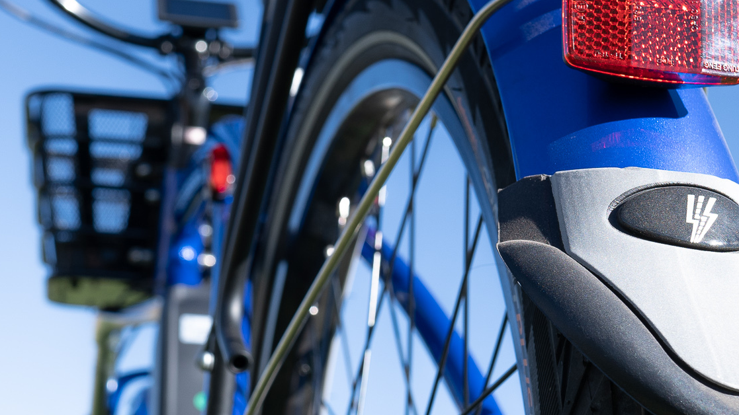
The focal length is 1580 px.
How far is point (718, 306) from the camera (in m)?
0.735
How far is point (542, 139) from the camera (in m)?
0.787
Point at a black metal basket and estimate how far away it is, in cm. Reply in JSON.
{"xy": [98, 192], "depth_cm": 169.0}
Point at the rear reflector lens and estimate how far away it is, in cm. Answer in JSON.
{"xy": [657, 12], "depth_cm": 76.7}
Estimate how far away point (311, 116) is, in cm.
108.9
